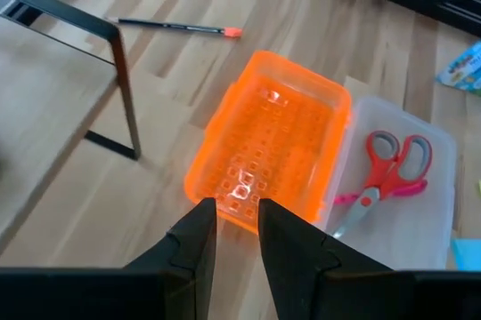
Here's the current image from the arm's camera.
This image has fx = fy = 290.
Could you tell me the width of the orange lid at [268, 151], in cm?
Roughly 14.7 centimeters.
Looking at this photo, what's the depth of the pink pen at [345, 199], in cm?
Roughly 32.5 centimeters.
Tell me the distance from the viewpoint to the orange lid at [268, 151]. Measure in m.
Roughly 0.347 meters.
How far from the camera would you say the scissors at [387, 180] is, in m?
Roughly 0.330 meters.
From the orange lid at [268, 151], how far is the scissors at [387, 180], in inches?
Roughly 5.5 inches.
